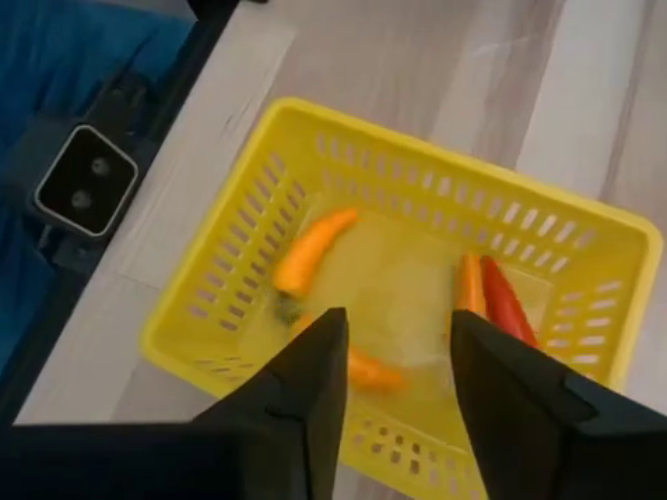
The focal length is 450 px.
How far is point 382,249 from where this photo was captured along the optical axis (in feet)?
0.707

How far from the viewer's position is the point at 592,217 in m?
0.153

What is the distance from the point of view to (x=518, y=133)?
8.93 inches

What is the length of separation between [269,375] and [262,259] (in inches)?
5.37

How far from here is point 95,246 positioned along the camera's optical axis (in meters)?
0.235

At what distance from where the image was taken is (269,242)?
0.205 meters

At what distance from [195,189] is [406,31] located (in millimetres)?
148

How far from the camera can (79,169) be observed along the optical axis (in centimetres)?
20.7

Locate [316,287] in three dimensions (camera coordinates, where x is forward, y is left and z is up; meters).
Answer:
(0.214, 0.008, -0.018)

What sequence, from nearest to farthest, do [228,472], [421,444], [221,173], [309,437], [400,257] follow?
[228,472] → [309,437] → [421,444] → [400,257] → [221,173]

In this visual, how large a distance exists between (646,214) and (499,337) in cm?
16.7

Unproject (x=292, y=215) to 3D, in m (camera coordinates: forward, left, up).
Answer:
(0.216, 0.019, 0.016)

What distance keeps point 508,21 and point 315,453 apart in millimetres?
261

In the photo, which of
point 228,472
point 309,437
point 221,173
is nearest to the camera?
point 228,472

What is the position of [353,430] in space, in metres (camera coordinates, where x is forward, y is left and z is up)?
(0.159, -0.007, -0.064)

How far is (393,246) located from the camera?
0.215 meters

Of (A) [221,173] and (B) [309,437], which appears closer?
(B) [309,437]

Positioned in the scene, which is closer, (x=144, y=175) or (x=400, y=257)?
(x=400, y=257)

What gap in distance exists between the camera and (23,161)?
0.198 meters

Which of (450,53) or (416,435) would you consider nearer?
(416,435)

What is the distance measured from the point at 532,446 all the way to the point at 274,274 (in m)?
0.151

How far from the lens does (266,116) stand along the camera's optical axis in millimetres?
182

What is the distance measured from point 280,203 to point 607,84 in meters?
0.181
